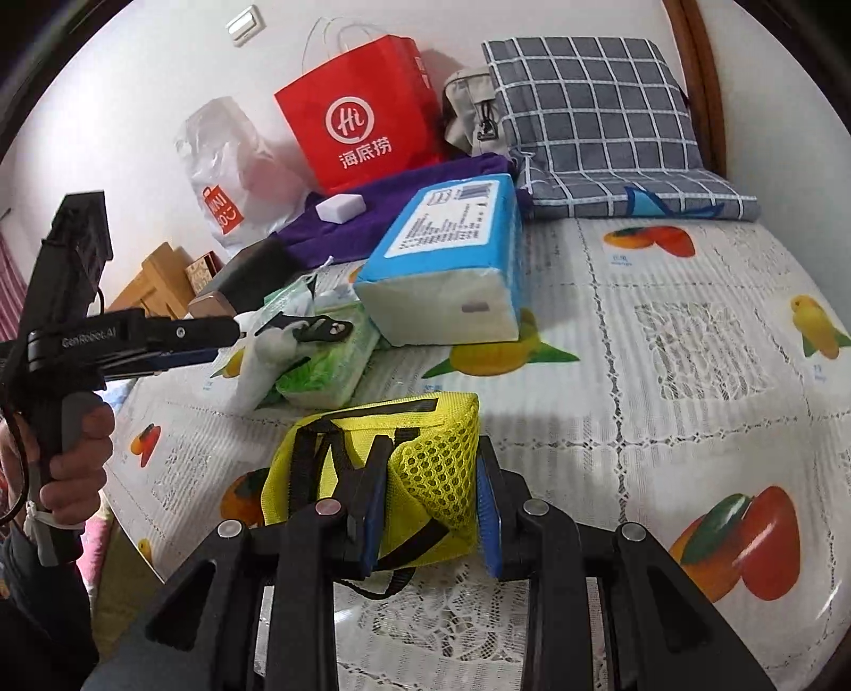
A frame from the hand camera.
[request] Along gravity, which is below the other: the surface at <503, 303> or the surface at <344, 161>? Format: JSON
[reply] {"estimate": "surface at <503, 303>"}
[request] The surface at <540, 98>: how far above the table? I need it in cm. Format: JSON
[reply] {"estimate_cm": 11.7}
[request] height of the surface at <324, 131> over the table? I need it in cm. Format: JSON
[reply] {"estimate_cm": 16.2}
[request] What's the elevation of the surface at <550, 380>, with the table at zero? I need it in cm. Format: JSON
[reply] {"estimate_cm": 0.0}
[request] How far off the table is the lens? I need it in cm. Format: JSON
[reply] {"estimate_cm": 13.7}
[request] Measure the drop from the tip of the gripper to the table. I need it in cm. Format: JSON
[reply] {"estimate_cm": 2.4}
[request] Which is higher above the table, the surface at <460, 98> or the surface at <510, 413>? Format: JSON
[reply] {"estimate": "surface at <460, 98>"}
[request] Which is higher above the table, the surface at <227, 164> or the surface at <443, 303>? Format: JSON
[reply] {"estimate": "surface at <227, 164>"}
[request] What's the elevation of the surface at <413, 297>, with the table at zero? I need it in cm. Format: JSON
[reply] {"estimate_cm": 3.9}
